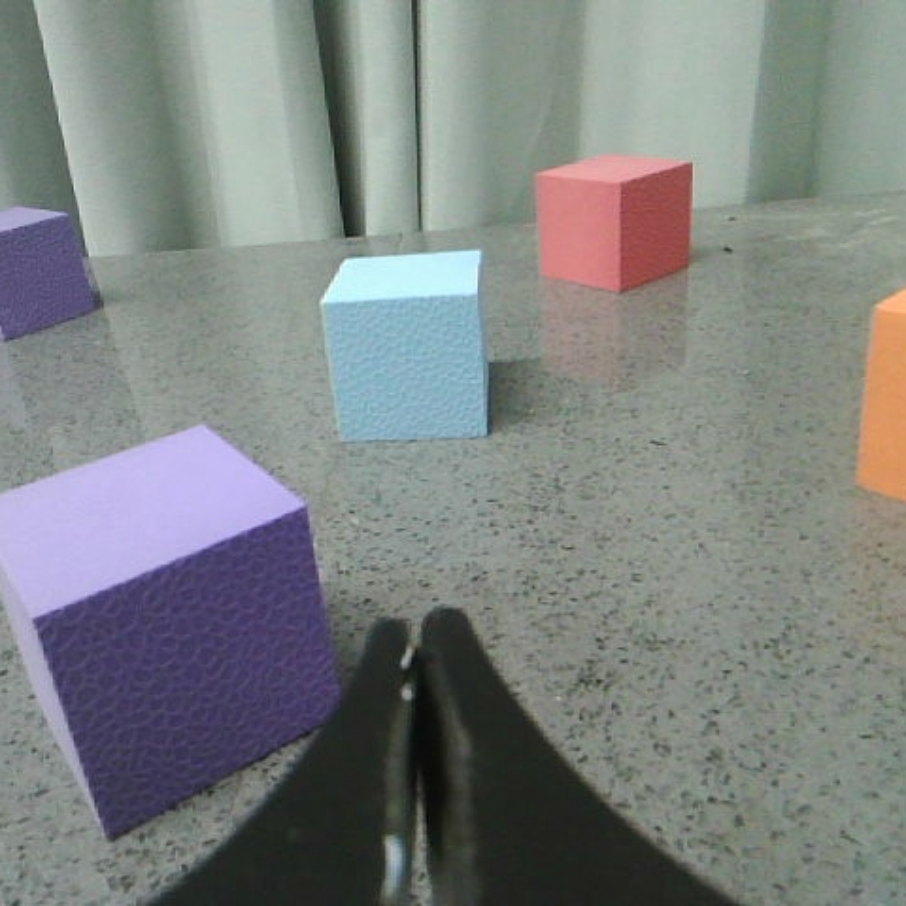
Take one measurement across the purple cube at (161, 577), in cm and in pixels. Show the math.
Real span ≈ 8.4 cm
Edge pixels: (119, 454), (230, 773)
Span in the image = sqrt((230 - 119)^2 + (773 - 454)^2) = 338 px
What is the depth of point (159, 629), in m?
0.195
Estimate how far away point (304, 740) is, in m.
0.226
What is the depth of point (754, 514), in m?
0.299
